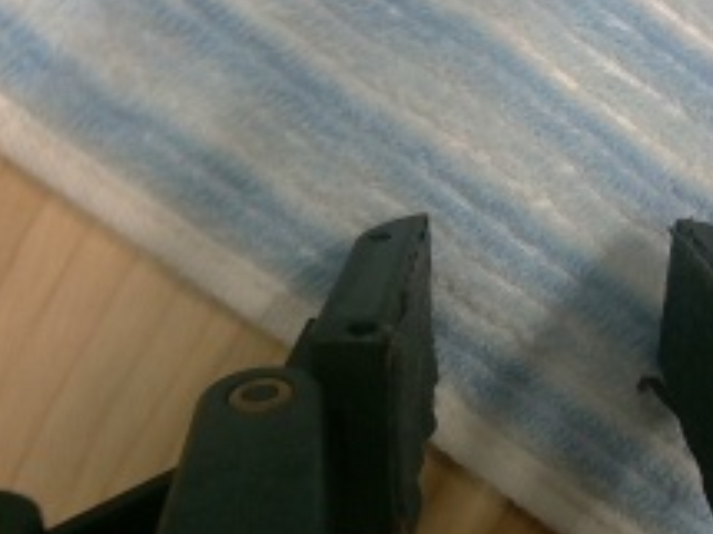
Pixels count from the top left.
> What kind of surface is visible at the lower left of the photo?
Light wood
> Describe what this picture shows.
A dark gripper with two open fingers is held over a soft blue and white striped cloth that lies on a light wooden surface.
> Is distance camera to the surface at column 698, row 124 smaller than 170 mm?
Yes
> How far into the scene is the surface at column 462, row 379, counting from the camera?
126 mm
> How much farther from the camera is the white hem at column 84, row 180 than the surface at column 356, row 369?
60 mm
